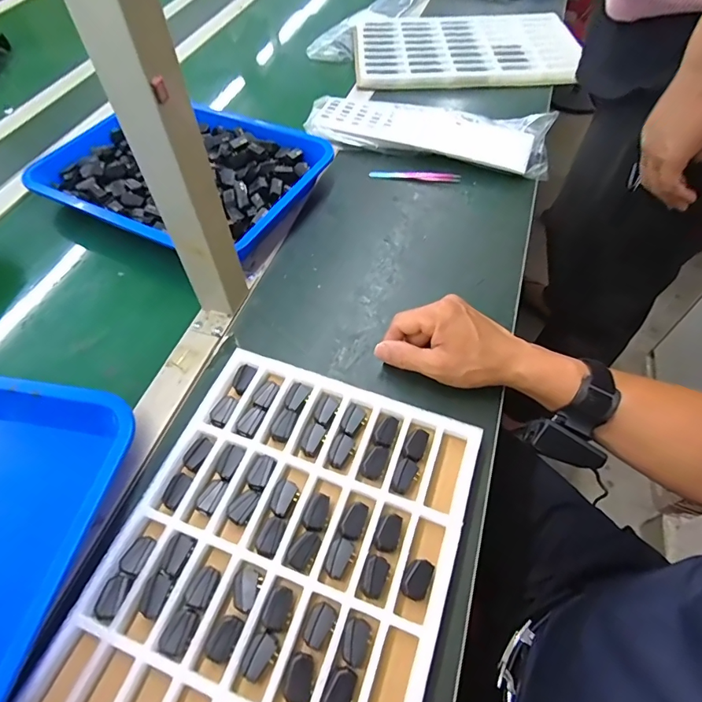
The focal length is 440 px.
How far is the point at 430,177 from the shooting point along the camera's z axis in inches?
24.89

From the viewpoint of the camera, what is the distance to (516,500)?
0.559 m

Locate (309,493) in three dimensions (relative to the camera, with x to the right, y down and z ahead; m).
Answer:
(-0.035, 0.121, 0.373)

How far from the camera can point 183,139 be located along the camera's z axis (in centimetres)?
34.2

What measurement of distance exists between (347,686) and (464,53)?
3.150 ft

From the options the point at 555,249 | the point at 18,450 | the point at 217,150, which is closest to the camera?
the point at 18,450

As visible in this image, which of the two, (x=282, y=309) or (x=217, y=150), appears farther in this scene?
(x=217, y=150)

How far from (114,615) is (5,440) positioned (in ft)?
0.704

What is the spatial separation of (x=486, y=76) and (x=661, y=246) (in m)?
0.420

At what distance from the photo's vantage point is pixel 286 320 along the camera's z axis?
1.618 ft

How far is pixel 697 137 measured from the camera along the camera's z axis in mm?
443

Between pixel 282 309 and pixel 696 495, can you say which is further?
pixel 282 309

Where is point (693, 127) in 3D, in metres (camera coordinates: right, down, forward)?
(0.340, -0.221, 0.436)

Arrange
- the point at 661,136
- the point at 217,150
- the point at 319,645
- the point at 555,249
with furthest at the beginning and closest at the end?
the point at 555,249, the point at 217,150, the point at 661,136, the point at 319,645

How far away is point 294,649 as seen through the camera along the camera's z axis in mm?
309

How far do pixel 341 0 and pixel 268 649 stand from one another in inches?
51.61

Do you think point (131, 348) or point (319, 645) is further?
point (131, 348)

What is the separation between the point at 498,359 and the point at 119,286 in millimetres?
445

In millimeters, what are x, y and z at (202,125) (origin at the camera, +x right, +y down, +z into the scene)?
(-223, -338, 660)

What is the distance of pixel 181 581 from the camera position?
1.087 feet

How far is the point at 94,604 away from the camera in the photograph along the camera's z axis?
0.325m

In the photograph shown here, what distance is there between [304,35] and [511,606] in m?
1.241

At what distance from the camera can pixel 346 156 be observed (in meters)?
0.666
